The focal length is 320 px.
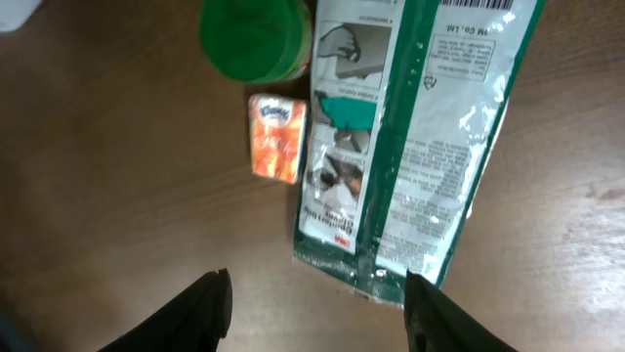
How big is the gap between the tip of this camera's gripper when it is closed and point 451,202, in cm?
16.4

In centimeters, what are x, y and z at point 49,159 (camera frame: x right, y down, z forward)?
(-35.7, -2.1, 43.0)

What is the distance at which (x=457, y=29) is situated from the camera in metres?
0.19

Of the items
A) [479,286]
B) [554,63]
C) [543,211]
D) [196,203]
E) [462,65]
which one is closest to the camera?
[462,65]

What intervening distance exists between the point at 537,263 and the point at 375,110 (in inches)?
7.81

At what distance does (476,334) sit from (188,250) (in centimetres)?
38.9

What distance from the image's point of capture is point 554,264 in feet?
0.87

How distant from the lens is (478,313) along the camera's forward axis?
302 millimetres

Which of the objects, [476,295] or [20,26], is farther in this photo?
[20,26]

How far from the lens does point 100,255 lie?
458mm

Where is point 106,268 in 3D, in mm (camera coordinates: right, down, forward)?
(-299, 138, 463)

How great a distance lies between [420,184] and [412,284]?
0.15 m

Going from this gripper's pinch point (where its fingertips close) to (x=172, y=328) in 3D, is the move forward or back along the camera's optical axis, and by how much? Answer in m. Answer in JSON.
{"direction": "back", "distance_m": 0.031}

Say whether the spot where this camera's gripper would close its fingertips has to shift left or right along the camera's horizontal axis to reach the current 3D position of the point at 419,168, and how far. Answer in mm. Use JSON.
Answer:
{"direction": "right", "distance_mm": 79}

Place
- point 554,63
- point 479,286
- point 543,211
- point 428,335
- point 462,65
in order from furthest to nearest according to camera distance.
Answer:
point 479,286
point 543,211
point 554,63
point 462,65
point 428,335

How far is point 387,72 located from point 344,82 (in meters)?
0.03

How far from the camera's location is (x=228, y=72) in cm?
21.3

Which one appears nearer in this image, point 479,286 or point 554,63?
point 554,63

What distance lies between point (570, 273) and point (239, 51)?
31.7 centimetres

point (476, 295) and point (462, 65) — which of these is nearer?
point (462, 65)

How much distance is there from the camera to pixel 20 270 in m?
0.54

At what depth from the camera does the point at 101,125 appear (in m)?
0.38

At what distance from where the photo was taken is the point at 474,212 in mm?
274

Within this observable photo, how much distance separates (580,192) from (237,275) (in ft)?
1.14

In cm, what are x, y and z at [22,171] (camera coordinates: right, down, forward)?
(-41.6, -0.5, 45.5)

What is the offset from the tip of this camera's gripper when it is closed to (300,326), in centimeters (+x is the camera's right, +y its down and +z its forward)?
(-1.1, 14.6, 28.4)

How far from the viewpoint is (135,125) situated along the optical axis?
364 mm
